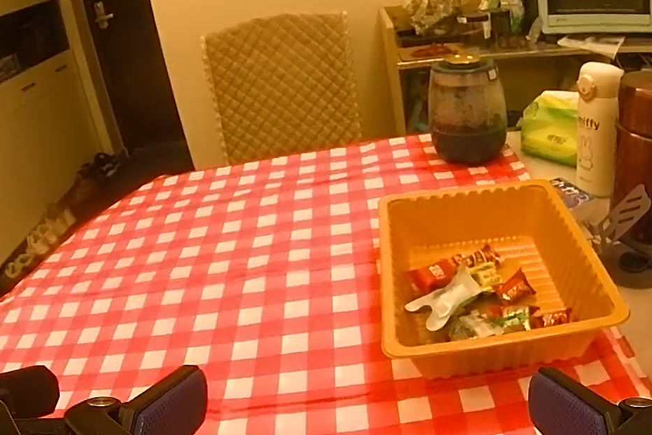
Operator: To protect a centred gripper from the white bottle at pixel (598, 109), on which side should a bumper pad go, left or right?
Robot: Right
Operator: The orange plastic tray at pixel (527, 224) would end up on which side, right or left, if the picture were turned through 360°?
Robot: Right
